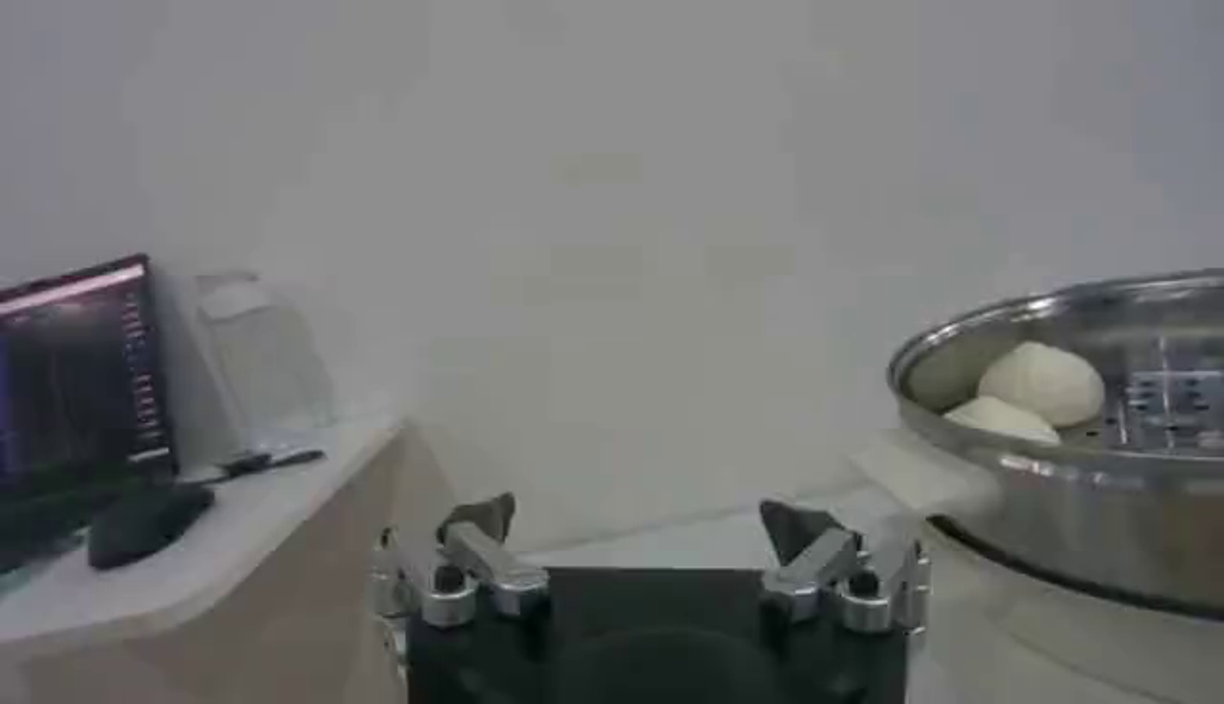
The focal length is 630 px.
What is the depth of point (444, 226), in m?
0.694
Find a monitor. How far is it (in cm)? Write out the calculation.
Position in the image: (83, 385)
Edges: (60, 278), (89, 483)
Apparent size = √((89 - 60)² + (483 - 278)²) = 207 px
Actual size ≈ 24.1 cm
Depth = focal length × actual size / apparent size = 630 × 24.1 / 207 = 73.3 cm
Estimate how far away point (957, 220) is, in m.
0.649
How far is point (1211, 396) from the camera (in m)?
0.423
